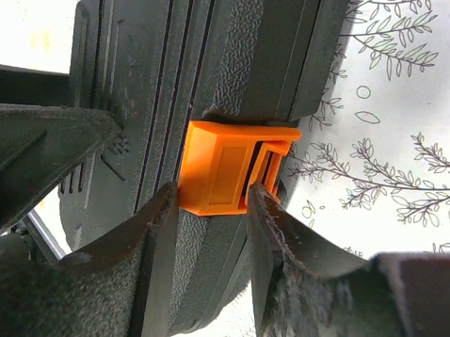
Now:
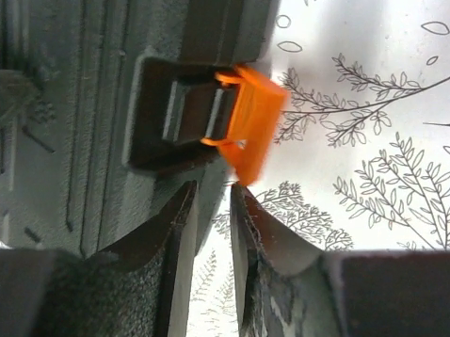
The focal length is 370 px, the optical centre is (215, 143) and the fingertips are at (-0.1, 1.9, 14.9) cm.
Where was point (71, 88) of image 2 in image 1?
[145, 129]
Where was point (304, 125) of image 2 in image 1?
[374, 196]
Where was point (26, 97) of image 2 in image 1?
[109, 133]
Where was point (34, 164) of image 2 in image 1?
[107, 188]
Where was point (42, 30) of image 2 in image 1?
[126, 76]
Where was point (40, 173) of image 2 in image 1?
[111, 197]
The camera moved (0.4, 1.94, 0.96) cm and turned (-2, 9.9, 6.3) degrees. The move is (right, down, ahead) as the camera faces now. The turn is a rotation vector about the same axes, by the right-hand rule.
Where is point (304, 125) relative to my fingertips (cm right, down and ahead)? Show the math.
In image 1: (374, 196)
Lens distortion: small
Corrected for the turn = (374, 196) rotated by (2, -9.9, -6.3) degrees = (306, 167)
Shift in y = 167 - 125 = 42 px
Pixels from centre = 167 - 143 = 24 px
Depth = (focal length * move down - pixels from centre * move ahead) / shift = (370 * 1.94 - 24 * 0.96) / 42 = (717.8 - 23.04) / 42 = 694.76 / 42 = 16.5 cm
Right of the camera = (x - centre x) * depth / focal length = (304 - 215) * 16.5 / 370 = 4.0 cm
Down from the camera = (y - centre y) * depth / focal length = (125 - 143) * 16.5 / 370 = -0.8 cm
From the fingertips = (right, down, depth) - fingertips = (4.0, -0.8, 16.5) - (-0.1, 1.9, 14.9) = (4.1, -2.7, 1.6) cm
Would closing now pinch that exact spot? no
